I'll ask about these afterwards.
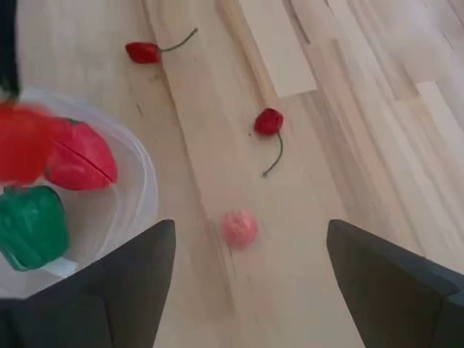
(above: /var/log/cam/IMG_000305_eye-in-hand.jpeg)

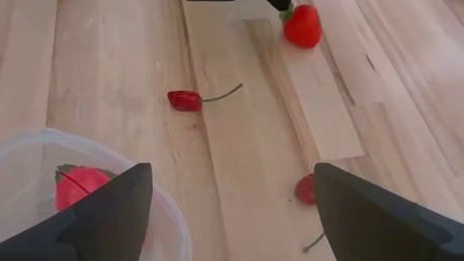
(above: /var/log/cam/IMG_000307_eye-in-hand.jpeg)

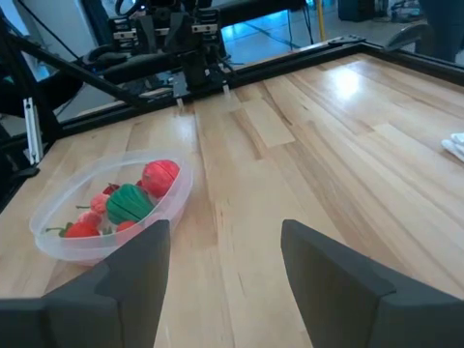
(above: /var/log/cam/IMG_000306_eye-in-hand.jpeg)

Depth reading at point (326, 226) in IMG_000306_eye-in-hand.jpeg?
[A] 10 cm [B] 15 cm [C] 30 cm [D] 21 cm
[C]
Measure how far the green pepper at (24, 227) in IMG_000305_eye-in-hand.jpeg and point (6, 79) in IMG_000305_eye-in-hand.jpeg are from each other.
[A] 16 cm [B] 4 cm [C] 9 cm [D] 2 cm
[C]
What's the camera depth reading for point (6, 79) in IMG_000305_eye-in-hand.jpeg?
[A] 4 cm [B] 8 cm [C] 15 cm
[C]
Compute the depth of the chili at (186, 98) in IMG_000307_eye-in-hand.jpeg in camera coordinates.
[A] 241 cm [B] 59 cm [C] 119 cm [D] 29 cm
[D]
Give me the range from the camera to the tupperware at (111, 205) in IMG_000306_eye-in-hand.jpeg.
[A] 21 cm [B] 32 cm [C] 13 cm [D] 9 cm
[B]
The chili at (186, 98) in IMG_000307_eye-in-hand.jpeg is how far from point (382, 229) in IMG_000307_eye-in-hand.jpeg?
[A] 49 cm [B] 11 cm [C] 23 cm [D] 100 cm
[C]
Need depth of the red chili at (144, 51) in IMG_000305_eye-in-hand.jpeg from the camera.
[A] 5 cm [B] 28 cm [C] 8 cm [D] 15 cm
[B]
